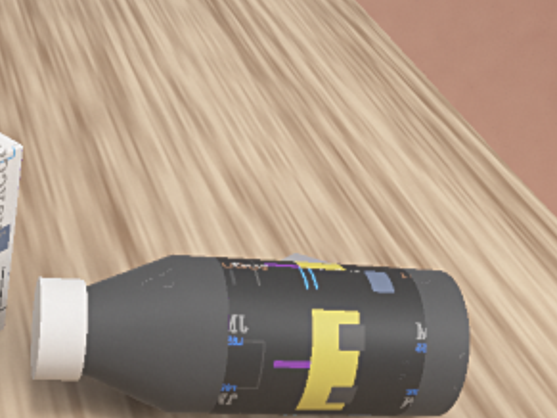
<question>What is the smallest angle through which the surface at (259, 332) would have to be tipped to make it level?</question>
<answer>47°</answer>
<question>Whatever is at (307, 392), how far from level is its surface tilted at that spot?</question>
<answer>87°</answer>
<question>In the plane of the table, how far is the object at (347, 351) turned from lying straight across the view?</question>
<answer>13°</answer>
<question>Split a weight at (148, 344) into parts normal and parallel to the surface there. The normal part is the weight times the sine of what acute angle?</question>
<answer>28°</answer>
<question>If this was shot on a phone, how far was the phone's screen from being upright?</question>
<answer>31°</answer>
